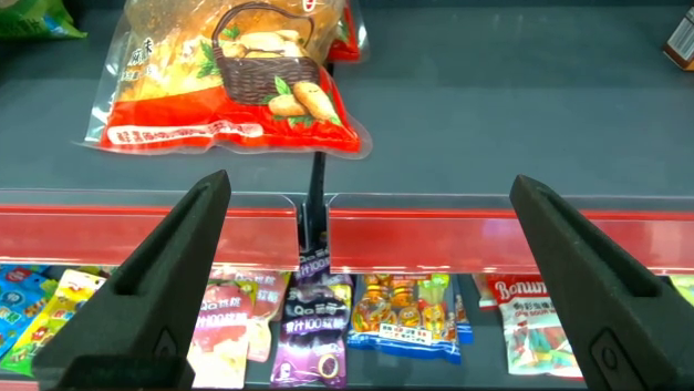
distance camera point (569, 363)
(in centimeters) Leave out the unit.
54.1
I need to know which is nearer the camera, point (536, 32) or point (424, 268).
point (424, 268)
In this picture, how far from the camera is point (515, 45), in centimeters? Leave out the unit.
34.7
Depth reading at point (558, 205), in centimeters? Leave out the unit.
10.9
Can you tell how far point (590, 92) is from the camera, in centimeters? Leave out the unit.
29.5
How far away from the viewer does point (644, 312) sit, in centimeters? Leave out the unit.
7.3
